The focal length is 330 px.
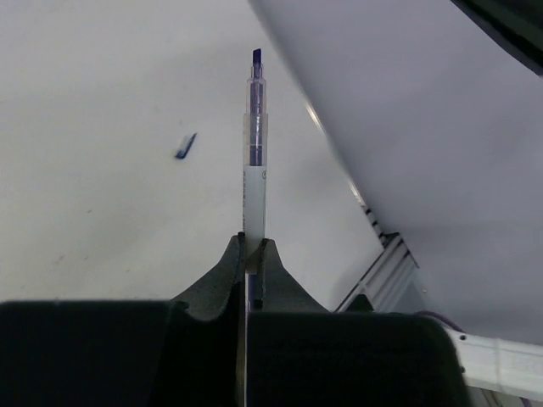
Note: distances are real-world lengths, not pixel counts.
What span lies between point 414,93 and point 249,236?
0.539 metres

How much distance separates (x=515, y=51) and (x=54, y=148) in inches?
15.93

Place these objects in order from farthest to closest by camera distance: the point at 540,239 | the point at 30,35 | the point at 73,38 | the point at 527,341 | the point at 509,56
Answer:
the point at 527,341
the point at 540,239
the point at 509,56
the point at 73,38
the point at 30,35

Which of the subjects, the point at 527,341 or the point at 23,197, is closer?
the point at 23,197

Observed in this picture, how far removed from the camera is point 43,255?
1.081 ft

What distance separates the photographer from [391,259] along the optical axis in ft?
2.198

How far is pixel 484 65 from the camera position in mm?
488

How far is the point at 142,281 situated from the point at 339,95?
500 millimetres

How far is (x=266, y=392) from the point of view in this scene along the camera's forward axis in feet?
0.098

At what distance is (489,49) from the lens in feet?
1.565

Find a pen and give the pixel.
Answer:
(255, 181)

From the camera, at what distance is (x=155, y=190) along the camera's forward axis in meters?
0.417

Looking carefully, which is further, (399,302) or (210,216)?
(399,302)

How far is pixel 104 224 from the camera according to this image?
1.217ft

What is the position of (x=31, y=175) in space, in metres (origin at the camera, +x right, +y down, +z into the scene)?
(-0.247, -0.031, 0.340)

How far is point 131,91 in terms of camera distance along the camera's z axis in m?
0.431

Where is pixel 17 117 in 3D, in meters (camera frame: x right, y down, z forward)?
(-0.266, -0.093, 0.346)

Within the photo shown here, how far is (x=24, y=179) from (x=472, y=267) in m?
0.726
